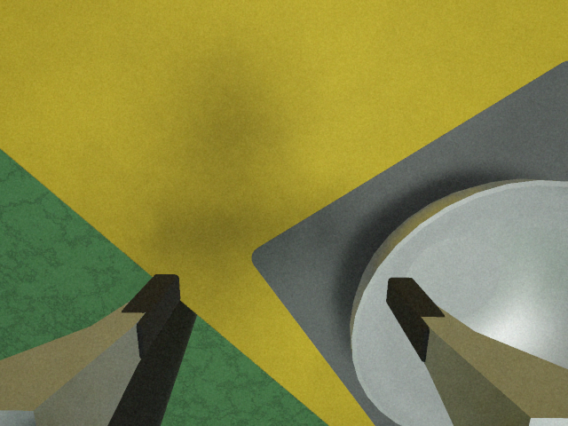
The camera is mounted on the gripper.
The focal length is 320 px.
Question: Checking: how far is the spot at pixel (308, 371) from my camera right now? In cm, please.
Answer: 28.9 centimeters

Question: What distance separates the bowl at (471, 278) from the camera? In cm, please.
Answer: 26.1 centimeters

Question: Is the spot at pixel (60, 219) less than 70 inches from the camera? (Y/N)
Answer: Y

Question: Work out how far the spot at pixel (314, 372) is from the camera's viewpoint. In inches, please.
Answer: 11.4 inches

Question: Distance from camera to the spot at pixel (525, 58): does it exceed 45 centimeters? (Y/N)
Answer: N

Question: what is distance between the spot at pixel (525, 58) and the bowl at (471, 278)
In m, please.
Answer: 0.165 meters

